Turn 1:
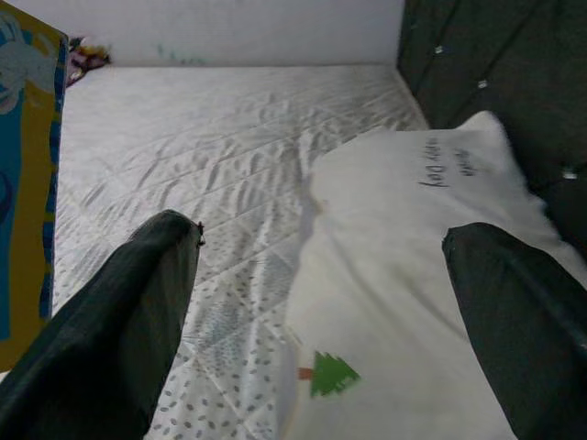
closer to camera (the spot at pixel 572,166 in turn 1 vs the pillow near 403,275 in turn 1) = The pillow near 403,275 in turn 1
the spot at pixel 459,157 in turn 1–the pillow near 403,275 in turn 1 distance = 24.0 centimeters
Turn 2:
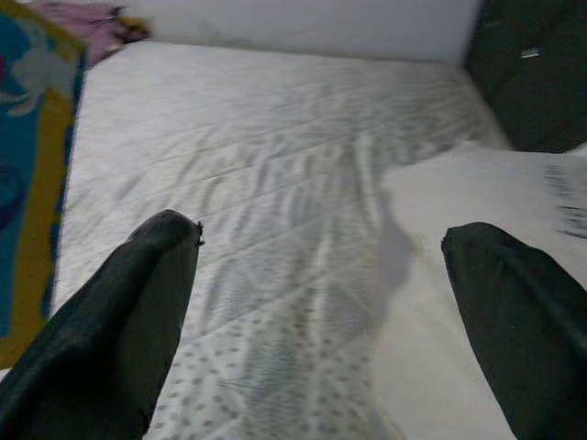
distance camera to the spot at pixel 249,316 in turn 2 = 46.5 centimeters
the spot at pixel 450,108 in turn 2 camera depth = 94.6 centimeters
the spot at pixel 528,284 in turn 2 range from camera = 6.9 centimeters
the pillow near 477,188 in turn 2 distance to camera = 42.5 centimeters
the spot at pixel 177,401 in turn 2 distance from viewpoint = 38.3 centimeters
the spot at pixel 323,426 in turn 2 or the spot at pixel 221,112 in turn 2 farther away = The spot at pixel 221,112 in turn 2
